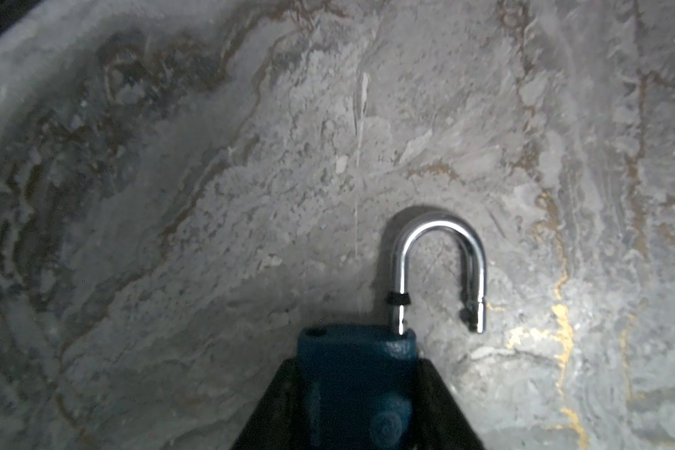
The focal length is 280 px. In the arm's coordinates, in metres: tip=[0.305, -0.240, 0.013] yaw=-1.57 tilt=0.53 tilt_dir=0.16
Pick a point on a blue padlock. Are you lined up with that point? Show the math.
Blue padlock: pixel (354, 361)
Spot straight below the gripper: (357, 383)
Error right in the image ~ 0.000 m
Error up in the image ~ 0.011 m
Image right, in the arm's axes = (cos(yaw), sin(yaw)) = (cos(-1.57), sin(-1.57)) = (0.001, -1.000)
Image up, in the arm's axes = (-sin(yaw), cos(yaw)) = (1.000, 0.001)
Move = error right * image right + error up * image up = 0.000 * (0.001, -1.000) + 0.011 * (1.000, 0.001) = (0.011, 0.000) m
New position = tip + move = (0.305, -0.240) + (0.011, 0.000) = (0.316, -0.240) m
Length of the move = sqrt(0.011**2 + 0.000**2) = 0.011 m
Lined up (within 0.02 m)? 0.011 < 0.02, so yes
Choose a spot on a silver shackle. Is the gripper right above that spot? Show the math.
Silver shackle: pixel (433, 220)
Spot straight below the gripper: (357, 383)
Error right in the image ~ 0.025 m
Error up in the image ~ 0.051 m
Image right, in the arm's axes = (cos(yaw), sin(yaw)) = (cos(-1.57), sin(-1.57)) = (0.001, -1.000)
Image up, in the arm's axes = (-sin(yaw), cos(yaw)) = (1.000, 0.001)
Move = error right * image right + error up * image up = 0.025 * (0.001, -1.000) + 0.051 * (1.000, 0.001) = (0.051, -0.025) m
New position = tip + move = (0.305, -0.240) + (0.051, -0.025) = (0.356, -0.265) m
Length of the move = sqrt(0.051**2 + (-0.025)**2) = 0.057 m
Lined up (within 0.02 m)? 0.057 >= 0.02, so no
